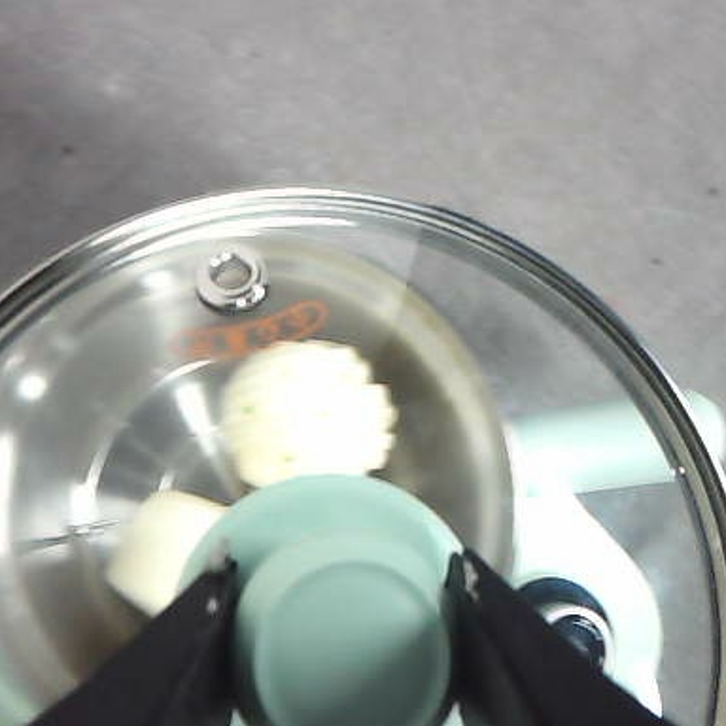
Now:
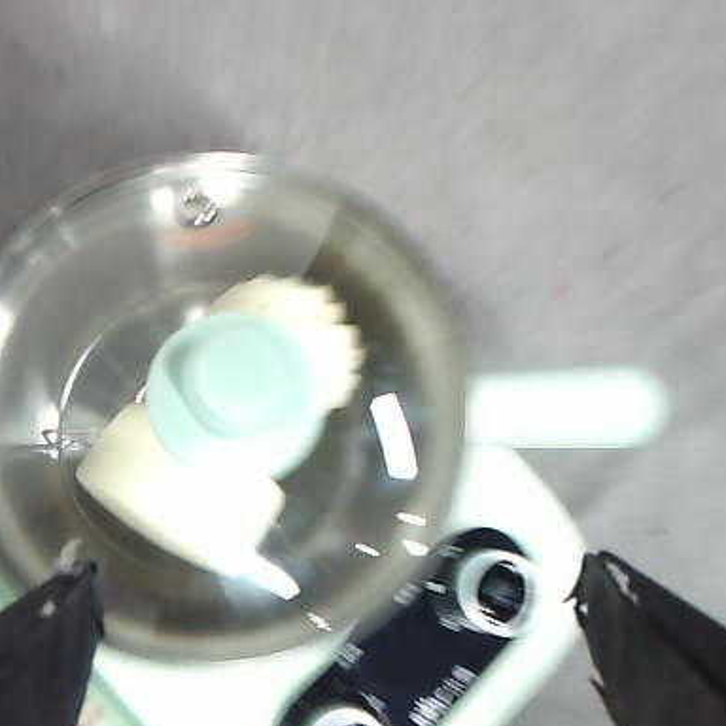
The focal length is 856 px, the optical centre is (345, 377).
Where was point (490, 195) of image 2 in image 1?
[520, 217]
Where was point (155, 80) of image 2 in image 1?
[163, 138]
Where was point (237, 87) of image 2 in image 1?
[247, 136]
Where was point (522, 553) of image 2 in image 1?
[595, 600]
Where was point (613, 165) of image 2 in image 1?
[648, 171]
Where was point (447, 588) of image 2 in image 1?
hidden
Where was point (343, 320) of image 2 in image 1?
[375, 377]
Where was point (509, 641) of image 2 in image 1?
hidden
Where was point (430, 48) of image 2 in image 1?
[442, 72]
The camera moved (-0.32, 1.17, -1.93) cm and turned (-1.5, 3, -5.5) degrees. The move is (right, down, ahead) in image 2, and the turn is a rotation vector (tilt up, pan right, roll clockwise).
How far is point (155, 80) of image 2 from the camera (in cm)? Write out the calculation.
In image 1: (163, 138)
Lens distortion: small
With the camera's turn undone = (163, 138) rotated by (1.5, -3, 5.5) degrees = (139, 92)
Parallax in x = 139 - 155 = -16 px
Pixels from centre = 139 - 345 = -206 px
Depth = (focal length * move right - pixels from centre * move ahead) / parallax = (856 * (-0.32) - (-206) * (-1.93)) / (-16) = (-273.92 - 397.58) / (-16) = -671.5 / (-16) = 42.0 cm
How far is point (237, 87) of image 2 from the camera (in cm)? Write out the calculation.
In image 1: (247, 136)
Lens distortion: small
With the camera's turn undone = (247, 136) rotated by (1.5, -3, 5.5) degrees = (225, 99)
Parallax in x = 225 - 237 = -12 px
Pixels from centre = 225 - 345 = -120 px
Depth = (focal length * move right - pixels from centre * move ahead) / parallax = (856 * (-0.32) - (-120) * (-1.93)) / (-12) = (-273.92 - 231.6) / (-12) = -505.52 / (-12) = 42.1 cm
